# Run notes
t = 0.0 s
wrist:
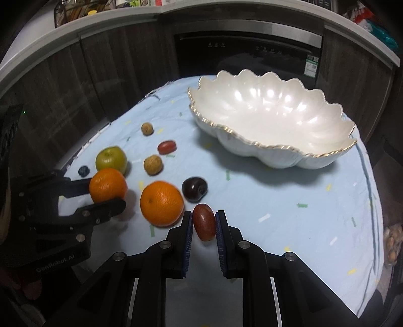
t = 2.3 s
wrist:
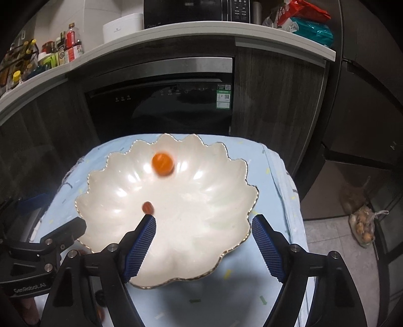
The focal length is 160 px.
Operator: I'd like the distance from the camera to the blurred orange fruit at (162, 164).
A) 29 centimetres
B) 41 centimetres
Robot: A) 29 centimetres
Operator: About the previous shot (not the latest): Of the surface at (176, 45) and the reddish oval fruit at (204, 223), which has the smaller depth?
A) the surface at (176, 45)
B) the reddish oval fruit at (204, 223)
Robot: B) the reddish oval fruit at (204, 223)
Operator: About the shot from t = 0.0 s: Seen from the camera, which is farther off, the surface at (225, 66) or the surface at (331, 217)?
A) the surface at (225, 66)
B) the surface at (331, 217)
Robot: A) the surface at (225, 66)
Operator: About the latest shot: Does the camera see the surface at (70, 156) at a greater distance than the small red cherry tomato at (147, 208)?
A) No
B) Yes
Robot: B) Yes
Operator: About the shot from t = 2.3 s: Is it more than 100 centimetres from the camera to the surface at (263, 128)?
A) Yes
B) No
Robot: B) No
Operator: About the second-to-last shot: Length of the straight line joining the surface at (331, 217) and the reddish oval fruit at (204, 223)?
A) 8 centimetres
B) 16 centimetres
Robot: B) 16 centimetres
